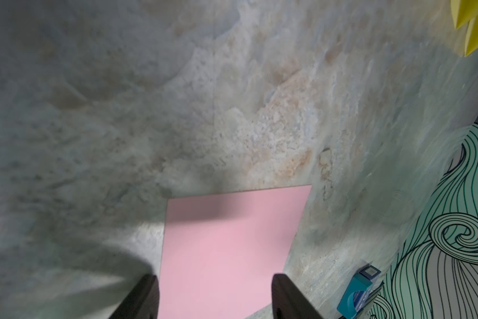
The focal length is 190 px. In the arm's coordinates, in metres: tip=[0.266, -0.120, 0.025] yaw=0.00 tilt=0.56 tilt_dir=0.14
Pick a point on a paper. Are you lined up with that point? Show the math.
Paper: at (226, 247)
Spot straight below the gripper: (196, 256)
Offset right in the picture ≈ 0.021 m
Offset up in the picture ≈ -0.004 m
Picture right, in the arm's axes = (cos(yaw), sin(yaw)) = (cos(0.00), sin(0.00)) = (1.000, 0.000)
Picture up, in the arm's axes = (-sin(yaw), cos(yaw)) = (0.000, 1.000)
Move = offset right × picture right + offset up × picture up = 0.021 × (1.000, 0.000) + (-0.004) × (0.000, 1.000) = (0.021, -0.004) m
Goal = tip + move = (0.266, -0.120) + (0.021, -0.004) = (0.287, -0.124) m
Distance to move = √(0.021² + (-0.004)²) = 0.021 m
Lined up (within 0.02 m)? 0.021 ≥ 0.02, so no
